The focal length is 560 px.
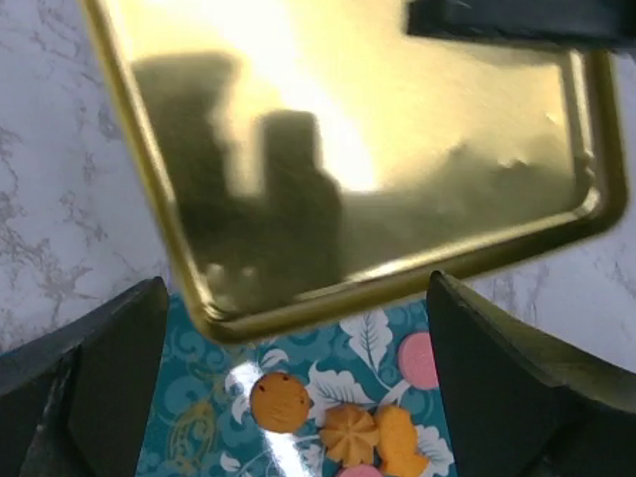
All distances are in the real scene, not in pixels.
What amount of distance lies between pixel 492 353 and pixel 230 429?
0.319m

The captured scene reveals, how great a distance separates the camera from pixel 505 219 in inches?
8.75

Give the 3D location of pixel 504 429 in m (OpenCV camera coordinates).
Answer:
(0.032, 0.033, 0.097)

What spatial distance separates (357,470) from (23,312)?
0.254 metres

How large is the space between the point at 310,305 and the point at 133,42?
11.5 cm

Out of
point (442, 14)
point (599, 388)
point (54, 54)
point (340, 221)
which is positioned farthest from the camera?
point (54, 54)

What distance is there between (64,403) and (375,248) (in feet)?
0.487

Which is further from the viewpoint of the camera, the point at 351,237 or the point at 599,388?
the point at 351,237

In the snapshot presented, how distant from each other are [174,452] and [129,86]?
0.264 metres

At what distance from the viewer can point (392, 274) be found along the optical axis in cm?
22.0

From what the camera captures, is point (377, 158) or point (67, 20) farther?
point (67, 20)

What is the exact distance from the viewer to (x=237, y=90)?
0.201m

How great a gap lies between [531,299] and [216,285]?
1.276 feet

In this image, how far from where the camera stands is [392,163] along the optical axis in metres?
0.215

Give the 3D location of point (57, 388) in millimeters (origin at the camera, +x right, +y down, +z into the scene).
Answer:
(-39, 23, 83)

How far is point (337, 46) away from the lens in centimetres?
20.4

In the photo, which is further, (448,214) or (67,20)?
(67,20)

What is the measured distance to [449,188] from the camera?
0.219 meters

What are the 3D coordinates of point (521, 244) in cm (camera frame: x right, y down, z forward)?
(7.9, 0.2, 22.0)

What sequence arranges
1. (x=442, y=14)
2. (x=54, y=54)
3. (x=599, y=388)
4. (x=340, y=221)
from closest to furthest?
(x=599, y=388) < (x=442, y=14) < (x=340, y=221) < (x=54, y=54)

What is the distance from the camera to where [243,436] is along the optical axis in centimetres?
38.8

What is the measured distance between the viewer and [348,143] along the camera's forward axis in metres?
0.212

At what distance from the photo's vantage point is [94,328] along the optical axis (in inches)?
4.12
